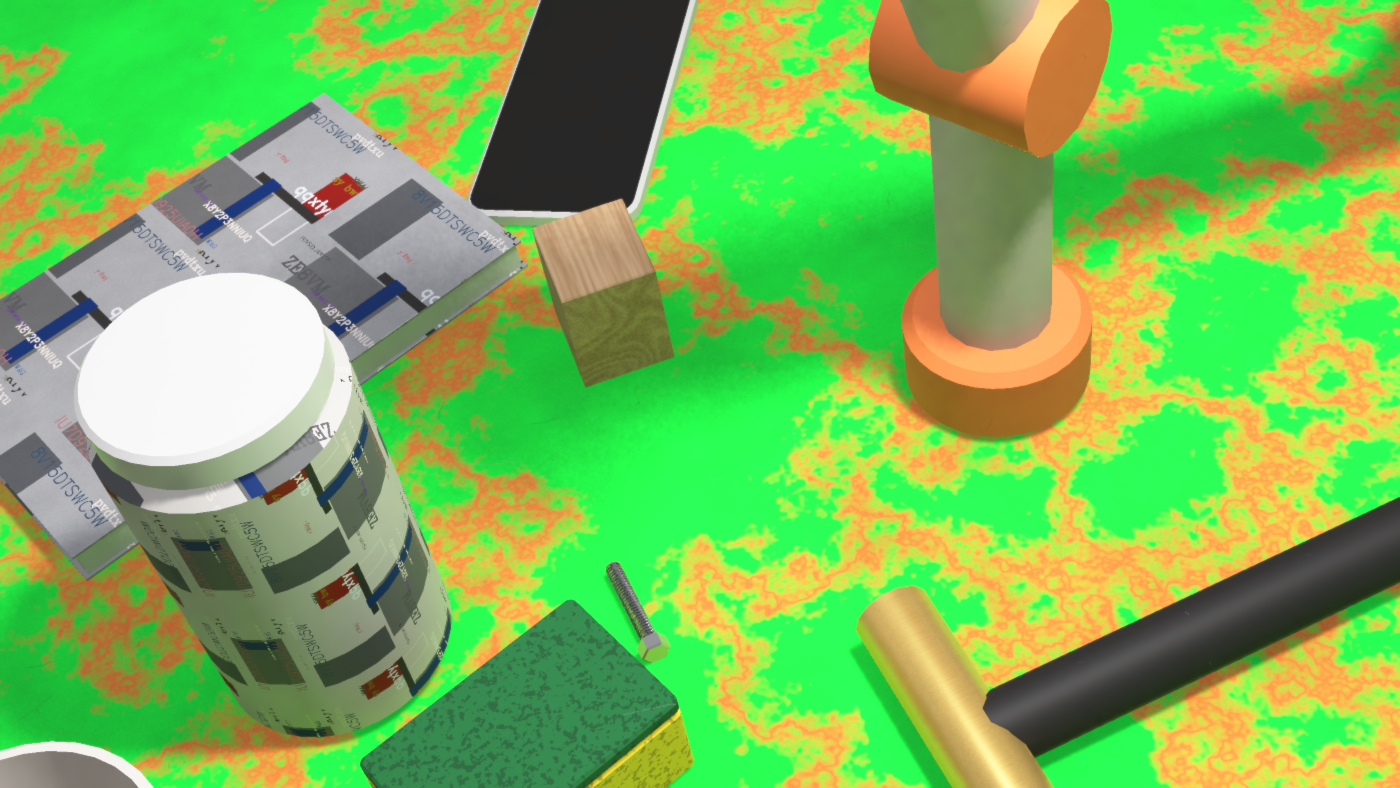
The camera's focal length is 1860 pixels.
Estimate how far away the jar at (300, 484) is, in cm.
55.6
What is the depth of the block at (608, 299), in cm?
72.0
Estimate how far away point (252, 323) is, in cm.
55.1
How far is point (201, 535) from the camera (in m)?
0.541
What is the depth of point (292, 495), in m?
0.541
